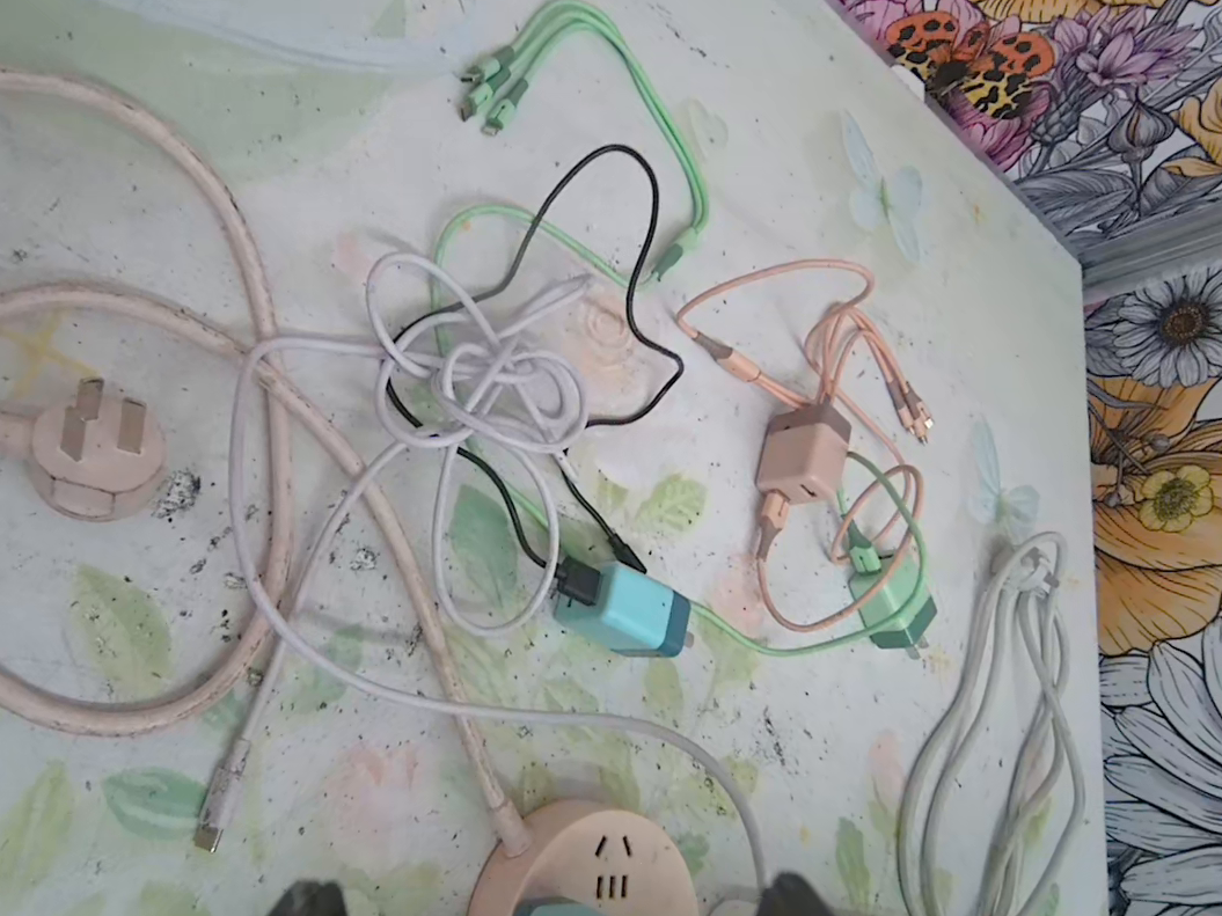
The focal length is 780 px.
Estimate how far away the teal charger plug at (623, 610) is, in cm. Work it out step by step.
Real size ≈ 6.2 cm
Edges: (556, 584), (685, 635)
Size in the image = √((685 - 556)² + (635 - 584)²) = 139 px
Distance = focal length · real size / size in the image = 780 · 6.2 / 139 = 34.8 cm
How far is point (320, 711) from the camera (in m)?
0.29
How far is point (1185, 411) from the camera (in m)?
0.74
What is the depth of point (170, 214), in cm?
28.2
